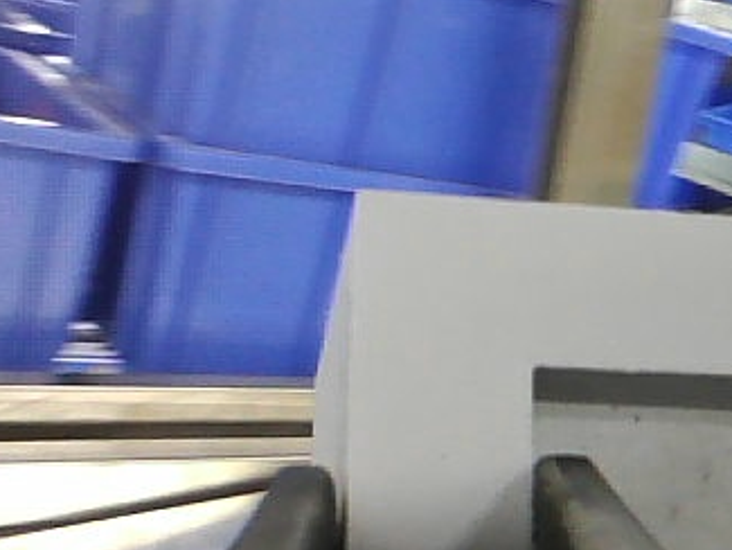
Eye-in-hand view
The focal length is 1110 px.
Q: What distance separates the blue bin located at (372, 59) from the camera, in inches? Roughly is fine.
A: 30 inches.
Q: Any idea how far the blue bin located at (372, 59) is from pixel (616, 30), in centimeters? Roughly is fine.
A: 17 centimeters.
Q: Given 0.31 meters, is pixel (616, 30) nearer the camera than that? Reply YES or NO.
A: NO.
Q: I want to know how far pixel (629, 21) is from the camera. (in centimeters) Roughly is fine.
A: 73 centimeters.
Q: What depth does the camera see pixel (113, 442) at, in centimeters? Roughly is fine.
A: 70 centimeters.
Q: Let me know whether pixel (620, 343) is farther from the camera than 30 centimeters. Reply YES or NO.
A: NO.
